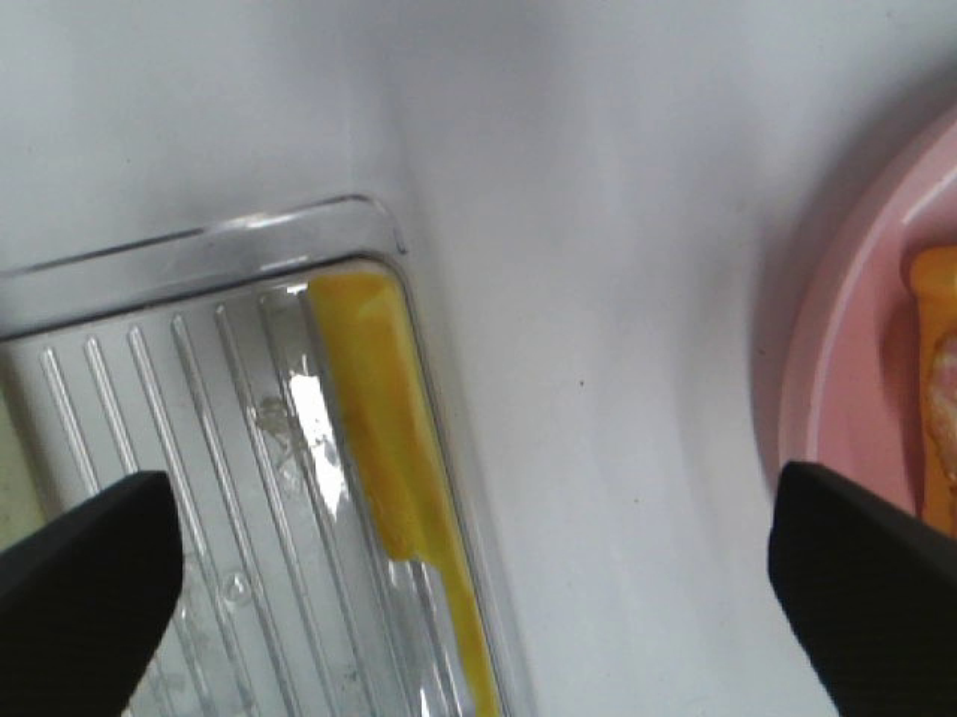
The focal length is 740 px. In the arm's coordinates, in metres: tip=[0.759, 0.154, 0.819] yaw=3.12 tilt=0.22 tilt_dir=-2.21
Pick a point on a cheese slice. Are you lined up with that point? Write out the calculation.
Cheese slice: at (397, 450)
Going straight down, the gripper lands at: (429, 381)
Gap right in the image ≈ -0.009 m
Gap up in the image ≈ -0.017 m
Image right, in the arm's axes = (cos(yaw), sin(yaw)) = (cos(3.12), sin(3.12)) = (-1.000, 0.022)
Image up, in the arm's axes = (-sin(yaw), cos(yaw)) = (-0.022, -1.000)
Move = gap right × image right + gap up × image up = -0.009 × (-1.000, 0.022) + (-0.017) × (-0.022, -1.000) = (0.009, 0.017) m
Goal = tip + move = (0.759, 0.154) + (0.009, 0.017) = (0.768, 0.171) m
Length of the move = √(0.009² + 0.017²) = 0.019 m
Lined up (within 0.02 m)? 0.019 < 0.02, so yes
